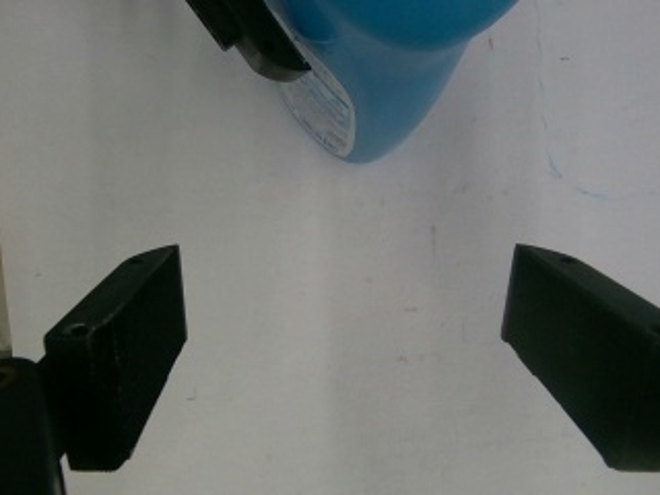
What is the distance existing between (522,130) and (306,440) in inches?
7.89

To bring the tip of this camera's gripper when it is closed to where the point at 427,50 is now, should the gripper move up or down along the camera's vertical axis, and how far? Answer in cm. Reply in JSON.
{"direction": "up", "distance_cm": 4.4}

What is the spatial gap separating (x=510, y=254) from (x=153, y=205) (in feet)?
0.629

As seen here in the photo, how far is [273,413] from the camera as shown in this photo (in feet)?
0.788

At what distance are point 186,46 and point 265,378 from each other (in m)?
0.183

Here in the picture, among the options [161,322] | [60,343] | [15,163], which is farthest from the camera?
[15,163]

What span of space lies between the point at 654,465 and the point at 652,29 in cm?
25.1

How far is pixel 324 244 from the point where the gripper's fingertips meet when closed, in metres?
0.126

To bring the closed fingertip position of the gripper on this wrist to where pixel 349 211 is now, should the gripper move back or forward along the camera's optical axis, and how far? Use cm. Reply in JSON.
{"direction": "forward", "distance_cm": 12.6}

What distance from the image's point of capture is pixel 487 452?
24.4 centimetres

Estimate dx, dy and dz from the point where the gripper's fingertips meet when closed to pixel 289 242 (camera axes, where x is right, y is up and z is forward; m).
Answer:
(-0.023, 0.009, 0.126)

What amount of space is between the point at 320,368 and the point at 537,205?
14.3 cm

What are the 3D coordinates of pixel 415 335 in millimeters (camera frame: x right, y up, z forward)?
(45, -46, 241)

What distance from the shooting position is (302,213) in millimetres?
238

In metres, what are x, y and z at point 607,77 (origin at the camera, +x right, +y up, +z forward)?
(0.144, 0.089, 0.241)

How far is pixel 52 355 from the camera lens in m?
0.063

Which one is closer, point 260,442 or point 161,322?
point 161,322

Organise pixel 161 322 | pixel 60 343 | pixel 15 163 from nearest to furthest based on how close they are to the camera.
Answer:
pixel 60 343 → pixel 161 322 → pixel 15 163

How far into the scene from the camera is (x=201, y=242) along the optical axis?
0.237m

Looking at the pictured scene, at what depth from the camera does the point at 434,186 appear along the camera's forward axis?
240 millimetres

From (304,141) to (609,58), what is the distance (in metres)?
0.165

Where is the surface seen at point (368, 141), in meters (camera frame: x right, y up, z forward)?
(0.014, 0.040, 0.171)

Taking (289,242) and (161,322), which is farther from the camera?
(289,242)

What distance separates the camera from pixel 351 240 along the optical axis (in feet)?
0.785

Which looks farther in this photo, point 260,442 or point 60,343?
point 260,442

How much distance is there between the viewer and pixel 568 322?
0.284ft

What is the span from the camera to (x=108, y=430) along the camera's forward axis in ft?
0.220
